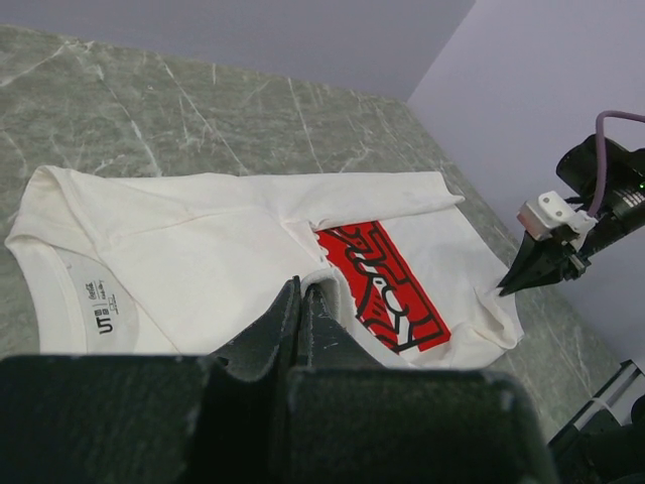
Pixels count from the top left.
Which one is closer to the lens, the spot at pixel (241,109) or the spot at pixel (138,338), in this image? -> The spot at pixel (138,338)
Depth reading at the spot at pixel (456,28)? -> Approximately 33.2 in
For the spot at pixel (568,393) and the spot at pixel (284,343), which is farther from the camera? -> The spot at pixel (568,393)
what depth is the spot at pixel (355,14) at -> Approximately 27.7 in
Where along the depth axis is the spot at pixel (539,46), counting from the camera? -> Approximately 28.5 in
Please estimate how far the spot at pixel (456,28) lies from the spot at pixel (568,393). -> Approximately 29.1 in
